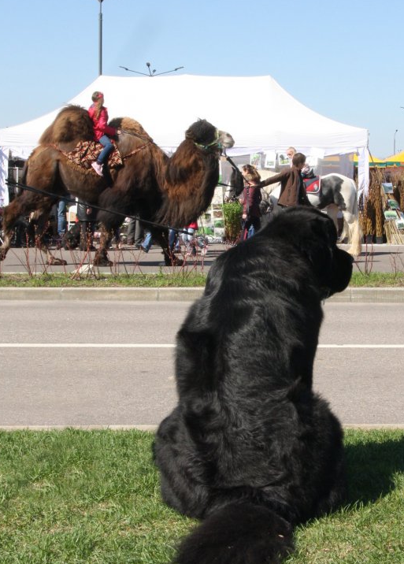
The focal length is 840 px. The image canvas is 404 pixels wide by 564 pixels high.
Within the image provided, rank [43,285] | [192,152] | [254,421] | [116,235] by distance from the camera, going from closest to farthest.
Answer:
[254,421] < [43,285] < [192,152] < [116,235]

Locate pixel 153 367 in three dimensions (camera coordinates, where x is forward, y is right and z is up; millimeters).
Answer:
(8132, -472, -825)

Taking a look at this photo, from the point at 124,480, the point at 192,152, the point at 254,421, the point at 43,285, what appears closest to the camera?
the point at 254,421

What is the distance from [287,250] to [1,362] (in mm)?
5065

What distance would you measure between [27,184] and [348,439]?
12.5 m

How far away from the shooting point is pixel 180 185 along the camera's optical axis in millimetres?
15874

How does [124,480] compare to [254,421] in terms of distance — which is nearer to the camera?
[254,421]

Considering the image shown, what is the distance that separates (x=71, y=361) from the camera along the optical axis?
8.39 meters

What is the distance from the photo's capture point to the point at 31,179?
1673 centimetres

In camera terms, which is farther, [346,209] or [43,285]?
[346,209]

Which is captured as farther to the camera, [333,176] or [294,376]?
[333,176]

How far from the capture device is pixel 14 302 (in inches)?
495

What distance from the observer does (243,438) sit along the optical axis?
3566mm

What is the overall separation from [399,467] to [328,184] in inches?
647

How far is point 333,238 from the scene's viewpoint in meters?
4.04

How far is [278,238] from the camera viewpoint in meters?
3.97

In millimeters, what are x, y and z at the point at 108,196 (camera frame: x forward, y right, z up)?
(16182, -1800, 1641)

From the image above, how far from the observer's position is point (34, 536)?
3.84 m

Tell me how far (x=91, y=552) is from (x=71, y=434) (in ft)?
6.24

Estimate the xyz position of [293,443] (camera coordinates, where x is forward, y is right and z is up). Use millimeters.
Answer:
(3597, 390, -688)

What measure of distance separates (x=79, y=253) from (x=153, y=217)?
4.44 metres

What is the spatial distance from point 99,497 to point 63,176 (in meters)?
12.9

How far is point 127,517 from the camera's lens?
407cm
